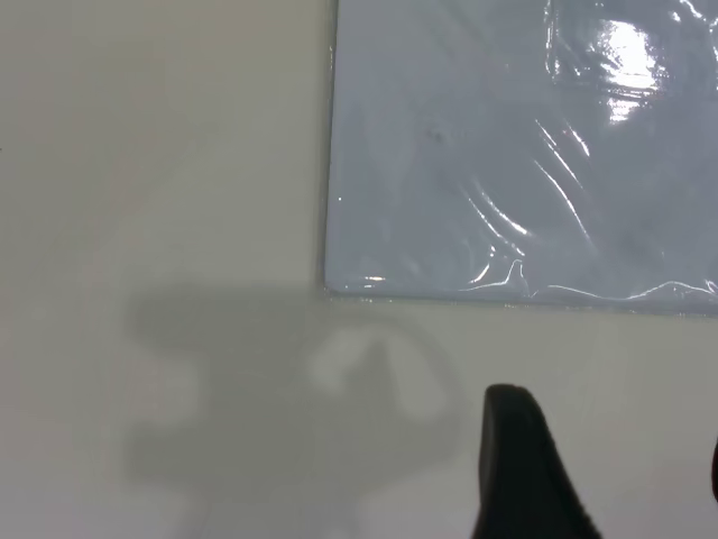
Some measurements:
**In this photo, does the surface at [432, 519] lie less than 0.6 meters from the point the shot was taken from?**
yep

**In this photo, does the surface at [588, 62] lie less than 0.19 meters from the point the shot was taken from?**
nope

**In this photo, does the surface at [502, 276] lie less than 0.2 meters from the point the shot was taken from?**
nope

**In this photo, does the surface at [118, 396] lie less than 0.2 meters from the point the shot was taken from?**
nope

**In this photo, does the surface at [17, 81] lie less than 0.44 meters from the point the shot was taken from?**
yep

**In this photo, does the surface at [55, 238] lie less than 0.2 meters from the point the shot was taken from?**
nope

